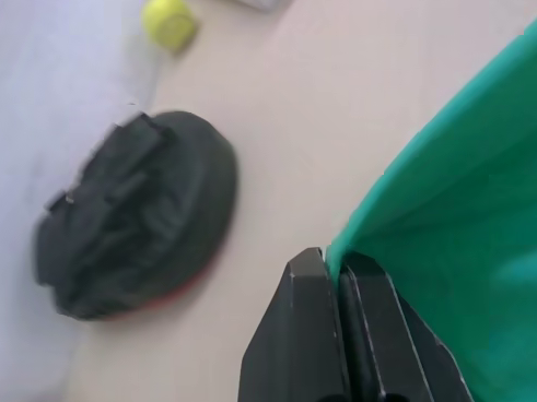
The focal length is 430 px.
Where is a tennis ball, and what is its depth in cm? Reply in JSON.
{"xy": [170, 19], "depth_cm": 54.7}
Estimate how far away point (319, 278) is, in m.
0.074
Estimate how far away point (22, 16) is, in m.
0.480
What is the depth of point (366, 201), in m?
0.076
